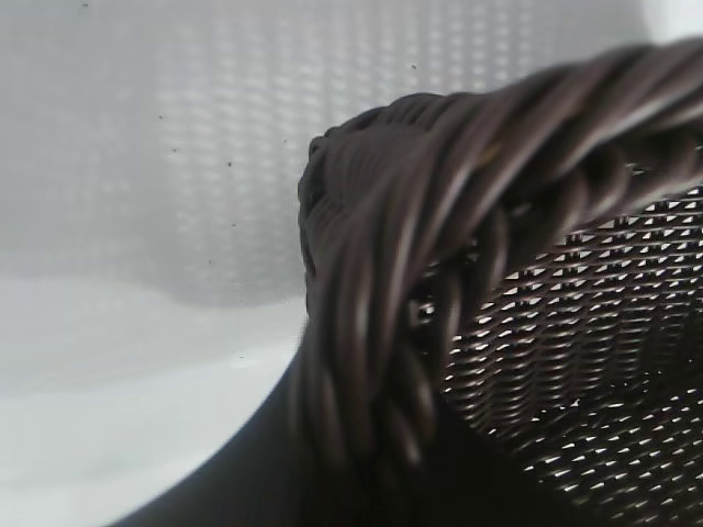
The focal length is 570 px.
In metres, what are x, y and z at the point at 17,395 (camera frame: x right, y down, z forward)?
(-0.136, 0.059, 0.227)

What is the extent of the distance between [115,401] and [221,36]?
158mm

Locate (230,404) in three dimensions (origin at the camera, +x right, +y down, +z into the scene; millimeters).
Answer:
(-60, 73, 266)

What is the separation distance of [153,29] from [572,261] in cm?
16.3

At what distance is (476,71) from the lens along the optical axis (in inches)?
9.16

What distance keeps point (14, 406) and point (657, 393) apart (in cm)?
25.6

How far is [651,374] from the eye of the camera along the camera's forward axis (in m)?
0.23

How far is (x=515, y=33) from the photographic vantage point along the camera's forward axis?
233 millimetres

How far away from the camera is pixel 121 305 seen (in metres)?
0.22

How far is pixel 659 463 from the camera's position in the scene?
0.687 feet

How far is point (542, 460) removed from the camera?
211 mm

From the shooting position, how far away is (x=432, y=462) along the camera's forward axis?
0.243 feet

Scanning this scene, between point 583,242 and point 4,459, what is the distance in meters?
0.24

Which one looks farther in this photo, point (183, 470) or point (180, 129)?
point (183, 470)

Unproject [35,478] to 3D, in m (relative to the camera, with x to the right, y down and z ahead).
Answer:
(-0.139, 0.099, 0.246)

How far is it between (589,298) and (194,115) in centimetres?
15.5

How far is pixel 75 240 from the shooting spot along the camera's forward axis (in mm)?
206

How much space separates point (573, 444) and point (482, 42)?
0.523 ft

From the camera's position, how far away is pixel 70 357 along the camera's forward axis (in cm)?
22.7

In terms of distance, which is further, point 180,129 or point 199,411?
point 199,411

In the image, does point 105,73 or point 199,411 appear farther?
point 199,411
